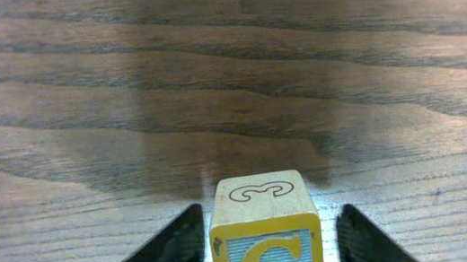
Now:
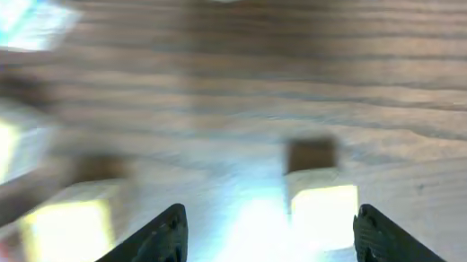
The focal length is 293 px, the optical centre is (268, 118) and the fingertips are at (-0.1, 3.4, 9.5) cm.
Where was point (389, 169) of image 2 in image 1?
[386, 167]
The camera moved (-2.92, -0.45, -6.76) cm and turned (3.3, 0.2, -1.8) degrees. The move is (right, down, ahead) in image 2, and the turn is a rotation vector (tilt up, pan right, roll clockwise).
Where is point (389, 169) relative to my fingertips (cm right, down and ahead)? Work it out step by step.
Match in image 1: (386, 167)
Lens distortion: small
With the camera's turn undone = (386, 167) rotated by (-3.3, -0.2, 1.8) degrees = (384, 188)
Shift in y = 188 - 169 = 19 px
Pixels from centre = 188 - 118 = 70 px
Depth = (focal length * move down - pixels from centre * move ahead) / shift = (293 * (-0.45) - 70 * (-6.76)) / 19 = (-131.85 - (-473.2)) / 19 = 341.35 / 19 = 18.0 cm
Right of the camera = (x - centre x) * depth / focal length = (389 - 268) * 18.0 / 293 = 7.4 cm
Down from the camera = (y - centre y) * depth / focal length = (169 - 118) * 18.0 / 293 = 3.1 cm
From the fingertips = (right, down, depth) - fingertips = (7.4, 3.1, 18.0) - (-0.1, 3.4, 9.5) = (7.5, -0.3, 8.5) cm
Between the fingers? no
